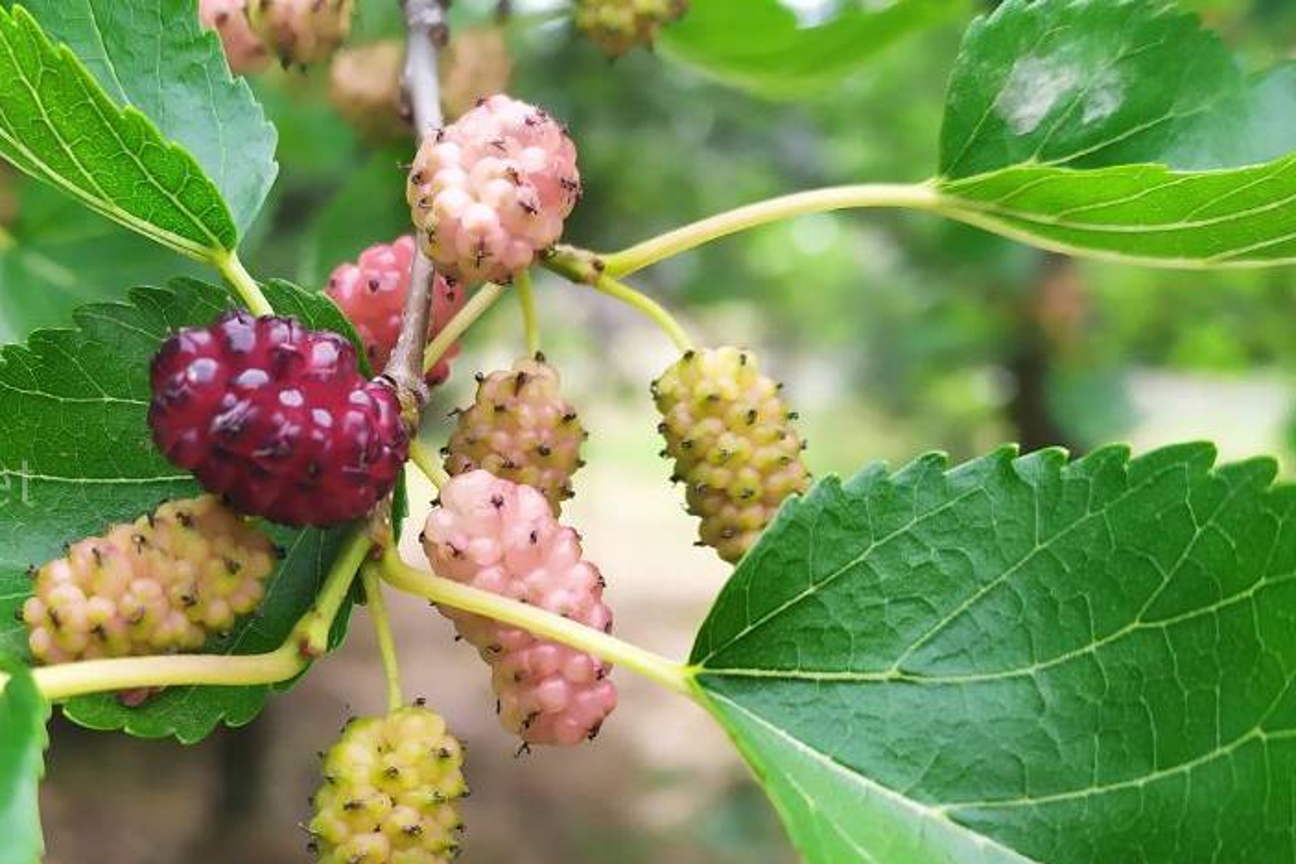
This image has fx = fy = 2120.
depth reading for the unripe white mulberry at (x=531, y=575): 18 centimeters
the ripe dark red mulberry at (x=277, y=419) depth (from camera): 17 centimeters
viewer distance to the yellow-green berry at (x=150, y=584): 17 centimeters
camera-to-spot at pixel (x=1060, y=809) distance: 17 centimeters
